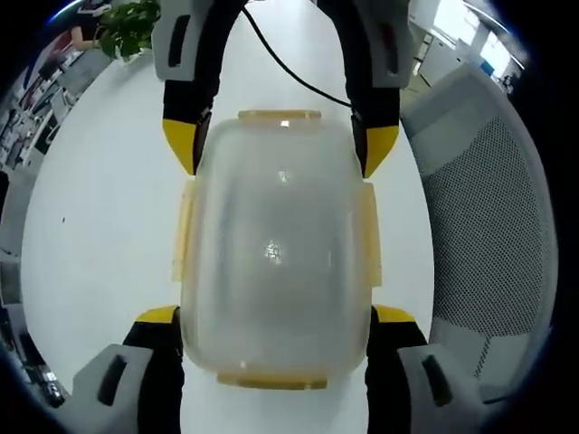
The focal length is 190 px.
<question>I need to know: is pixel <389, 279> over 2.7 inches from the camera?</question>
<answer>Yes</answer>
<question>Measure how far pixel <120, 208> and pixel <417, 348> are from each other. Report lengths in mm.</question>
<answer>310 millimetres</answer>
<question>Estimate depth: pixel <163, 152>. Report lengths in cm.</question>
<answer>20.7 centimetres</answer>
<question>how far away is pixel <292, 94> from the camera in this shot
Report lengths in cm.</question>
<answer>23.2 centimetres</answer>
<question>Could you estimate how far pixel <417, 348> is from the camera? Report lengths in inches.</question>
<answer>2.0 inches</answer>
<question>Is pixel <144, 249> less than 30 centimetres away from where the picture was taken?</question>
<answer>Yes</answer>
